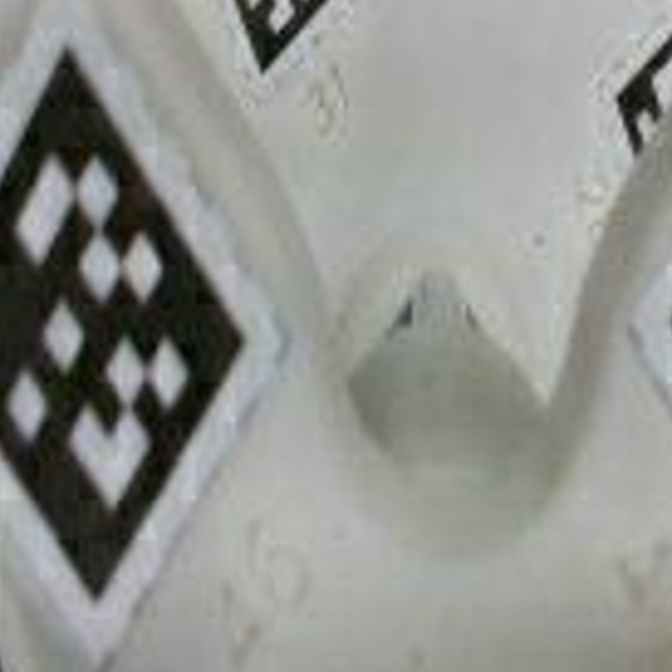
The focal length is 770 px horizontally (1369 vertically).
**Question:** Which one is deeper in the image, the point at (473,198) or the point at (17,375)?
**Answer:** the point at (473,198)

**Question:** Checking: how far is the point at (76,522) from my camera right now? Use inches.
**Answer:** 2.3 inches

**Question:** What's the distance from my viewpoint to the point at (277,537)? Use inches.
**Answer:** 2.2 inches

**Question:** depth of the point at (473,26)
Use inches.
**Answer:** 5.4 inches

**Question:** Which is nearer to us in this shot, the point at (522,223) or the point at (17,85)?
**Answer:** the point at (17,85)

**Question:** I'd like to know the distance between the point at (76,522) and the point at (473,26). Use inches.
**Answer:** 3.9 inches

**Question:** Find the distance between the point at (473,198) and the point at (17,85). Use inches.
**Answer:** 3.9 inches

